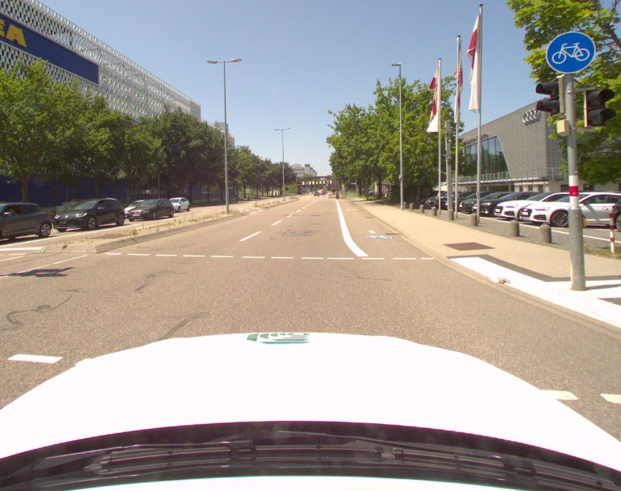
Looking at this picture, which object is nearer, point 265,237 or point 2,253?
point 2,253

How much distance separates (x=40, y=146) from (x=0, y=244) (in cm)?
1910

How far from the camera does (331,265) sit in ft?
27.0

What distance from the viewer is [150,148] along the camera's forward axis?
43.9m

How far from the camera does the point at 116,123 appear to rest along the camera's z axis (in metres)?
39.5

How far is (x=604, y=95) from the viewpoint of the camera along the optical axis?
672cm

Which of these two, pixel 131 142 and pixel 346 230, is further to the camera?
pixel 131 142

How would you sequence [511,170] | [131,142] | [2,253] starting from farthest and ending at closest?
[511,170] → [131,142] → [2,253]

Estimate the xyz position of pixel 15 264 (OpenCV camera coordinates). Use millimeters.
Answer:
(-6420, 422, 7938)

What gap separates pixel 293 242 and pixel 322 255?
2.57 meters

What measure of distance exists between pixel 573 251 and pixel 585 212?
836 cm

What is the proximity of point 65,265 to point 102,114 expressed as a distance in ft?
121

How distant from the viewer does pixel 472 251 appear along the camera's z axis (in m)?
9.83

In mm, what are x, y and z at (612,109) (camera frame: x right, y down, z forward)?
(5093, -2324, 6848)

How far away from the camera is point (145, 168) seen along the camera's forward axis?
46.3 meters

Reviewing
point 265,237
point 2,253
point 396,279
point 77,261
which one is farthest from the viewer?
point 265,237

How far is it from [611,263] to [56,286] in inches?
387

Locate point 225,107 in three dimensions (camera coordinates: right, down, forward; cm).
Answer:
(-566, -892, 2408)

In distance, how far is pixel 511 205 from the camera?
61.7 feet

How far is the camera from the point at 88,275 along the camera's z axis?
700 centimetres

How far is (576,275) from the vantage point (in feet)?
22.7

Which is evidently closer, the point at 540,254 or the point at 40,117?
the point at 540,254

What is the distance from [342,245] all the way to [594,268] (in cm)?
567
